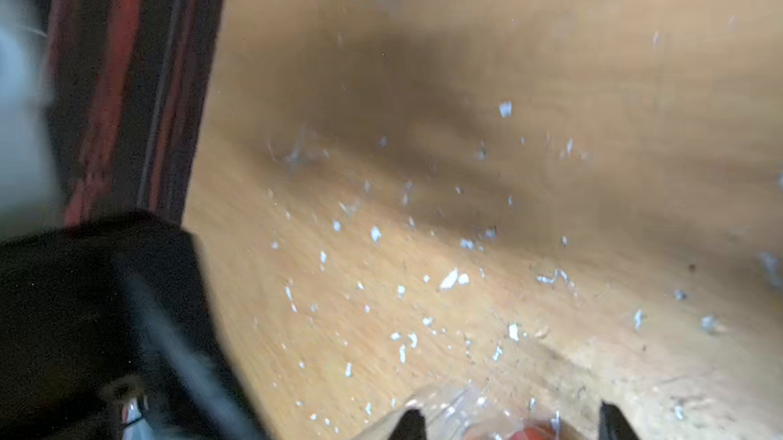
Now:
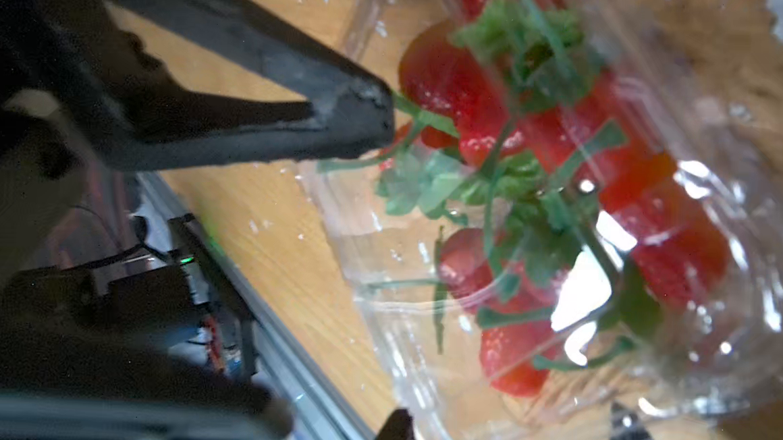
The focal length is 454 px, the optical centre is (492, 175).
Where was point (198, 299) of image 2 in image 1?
out of view
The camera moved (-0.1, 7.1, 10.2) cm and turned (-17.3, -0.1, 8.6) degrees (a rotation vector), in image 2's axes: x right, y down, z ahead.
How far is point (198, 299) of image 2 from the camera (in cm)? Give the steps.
Match in image 1: out of view, so can't triangulate
Depth by eye ~ 37.5 cm
